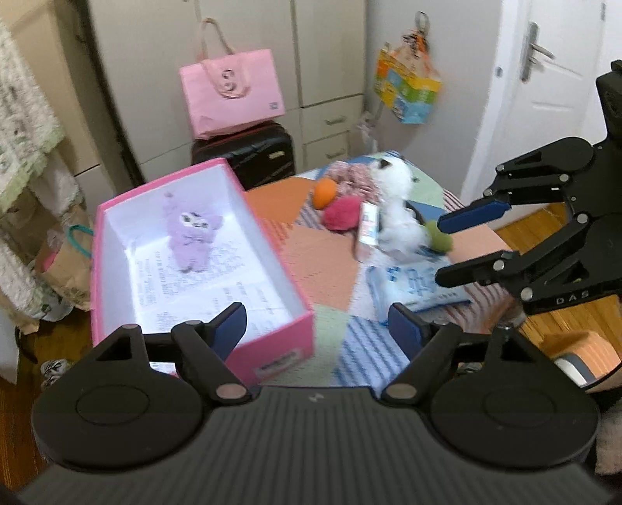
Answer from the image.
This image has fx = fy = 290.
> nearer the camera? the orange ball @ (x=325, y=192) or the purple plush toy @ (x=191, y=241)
the purple plush toy
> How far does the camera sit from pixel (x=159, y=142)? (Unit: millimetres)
898 mm
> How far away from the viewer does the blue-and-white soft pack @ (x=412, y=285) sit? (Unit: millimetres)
342 mm
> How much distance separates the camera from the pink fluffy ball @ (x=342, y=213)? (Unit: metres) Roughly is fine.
0.41 m
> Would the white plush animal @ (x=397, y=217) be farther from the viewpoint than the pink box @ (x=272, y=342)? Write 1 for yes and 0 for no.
1
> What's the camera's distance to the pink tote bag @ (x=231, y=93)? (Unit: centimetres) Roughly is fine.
83 cm
